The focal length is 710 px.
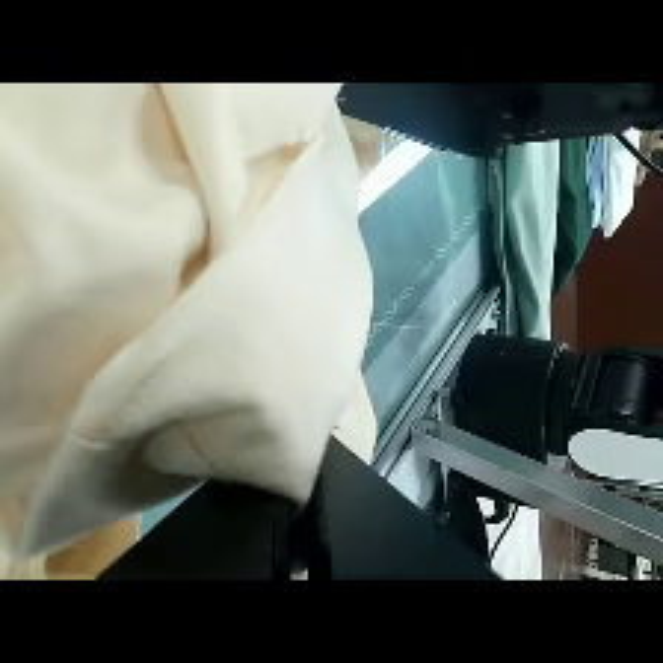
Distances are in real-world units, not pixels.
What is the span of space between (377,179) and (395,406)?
6.08 inches

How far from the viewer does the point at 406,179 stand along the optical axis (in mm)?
477

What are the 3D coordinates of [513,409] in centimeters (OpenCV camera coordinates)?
(15.0, 4.9, 52.3)

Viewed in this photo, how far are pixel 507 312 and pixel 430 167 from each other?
0.686 feet

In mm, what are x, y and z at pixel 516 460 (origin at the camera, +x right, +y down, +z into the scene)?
(135, 76, 463)

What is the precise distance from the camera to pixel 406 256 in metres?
0.49

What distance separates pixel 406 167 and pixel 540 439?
213 mm

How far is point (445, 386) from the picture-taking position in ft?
1.82

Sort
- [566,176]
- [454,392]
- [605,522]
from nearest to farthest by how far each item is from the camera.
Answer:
[605,522]
[454,392]
[566,176]

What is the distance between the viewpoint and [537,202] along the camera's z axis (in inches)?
25.05

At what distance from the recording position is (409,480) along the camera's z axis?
52.5cm

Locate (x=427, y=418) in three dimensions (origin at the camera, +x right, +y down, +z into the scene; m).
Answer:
(0.088, 0.056, 0.527)

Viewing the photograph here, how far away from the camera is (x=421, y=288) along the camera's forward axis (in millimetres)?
517

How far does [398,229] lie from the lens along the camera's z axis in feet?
1.58

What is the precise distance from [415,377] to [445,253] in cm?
10.5

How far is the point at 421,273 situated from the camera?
517mm

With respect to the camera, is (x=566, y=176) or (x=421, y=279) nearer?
(x=421, y=279)

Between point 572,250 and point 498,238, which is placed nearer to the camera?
point 498,238

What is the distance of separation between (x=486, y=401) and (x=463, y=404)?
25mm

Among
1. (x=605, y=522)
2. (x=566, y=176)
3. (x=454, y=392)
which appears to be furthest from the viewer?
(x=566, y=176)

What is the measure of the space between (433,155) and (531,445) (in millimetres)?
220

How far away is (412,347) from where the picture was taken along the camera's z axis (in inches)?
19.93

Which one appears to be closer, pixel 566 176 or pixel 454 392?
pixel 454 392
